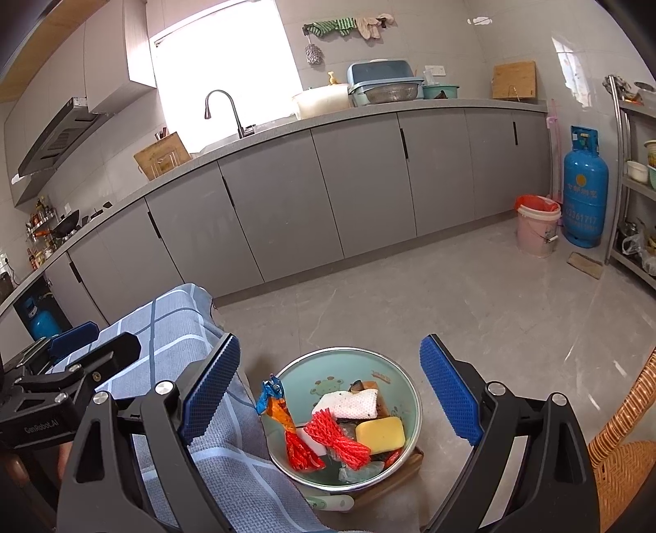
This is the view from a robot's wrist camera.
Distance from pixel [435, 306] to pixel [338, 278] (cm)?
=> approximately 52 centimeters
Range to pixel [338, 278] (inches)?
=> approximately 51 inches
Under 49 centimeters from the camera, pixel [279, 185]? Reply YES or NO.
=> NO
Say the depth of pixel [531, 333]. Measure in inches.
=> approximately 26 inches
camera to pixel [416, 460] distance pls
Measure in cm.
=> approximately 36 centimeters
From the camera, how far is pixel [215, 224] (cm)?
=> approximately 109 centimeters
